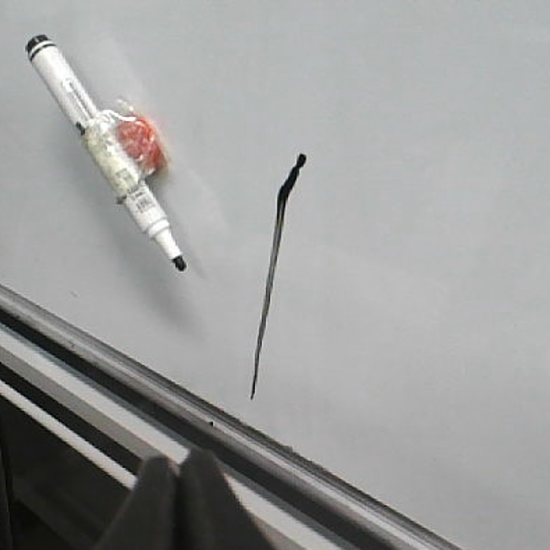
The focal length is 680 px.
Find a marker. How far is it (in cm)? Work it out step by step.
Location: (119, 167)
Edges: (37, 37), (184, 269)
Span in pixels = √((184 − 37)² + (269 − 37)²) = 275 px
True span ≈ 13.5 cm
Depth = focal length × true span / span in pixels = 680 × 13.5 / 275 = 33.4 cm
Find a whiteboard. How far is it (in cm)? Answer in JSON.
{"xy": [444, 368], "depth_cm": 26.6}
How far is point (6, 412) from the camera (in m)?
0.639
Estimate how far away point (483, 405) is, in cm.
26.0
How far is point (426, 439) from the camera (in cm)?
28.5
